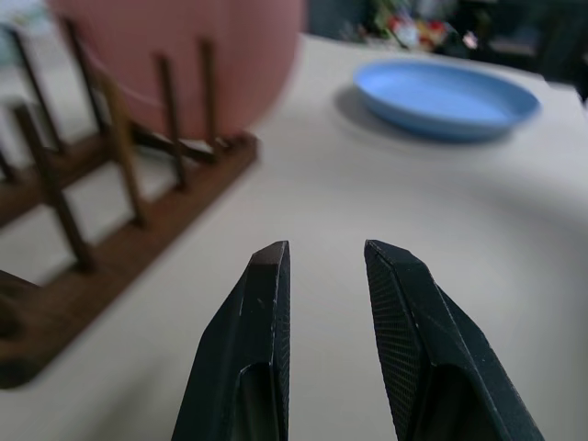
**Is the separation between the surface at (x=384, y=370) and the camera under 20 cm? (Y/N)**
Y

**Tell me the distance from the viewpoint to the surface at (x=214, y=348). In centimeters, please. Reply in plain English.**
Looking through the camera, the surface at (x=214, y=348) is about 6 cm away.

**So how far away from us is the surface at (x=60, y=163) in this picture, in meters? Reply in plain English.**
From where the picture was taken, the surface at (x=60, y=163) is about 0.25 m away.

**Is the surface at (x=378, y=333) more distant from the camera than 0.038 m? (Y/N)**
Y

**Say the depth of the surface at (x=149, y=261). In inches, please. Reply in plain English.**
Relative to the camera, the surface at (x=149, y=261) sits at a depth of 8 in.

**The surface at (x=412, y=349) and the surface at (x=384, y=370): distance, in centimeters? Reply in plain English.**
Measured point to point, the surface at (x=412, y=349) and the surface at (x=384, y=370) are 2 cm apart.

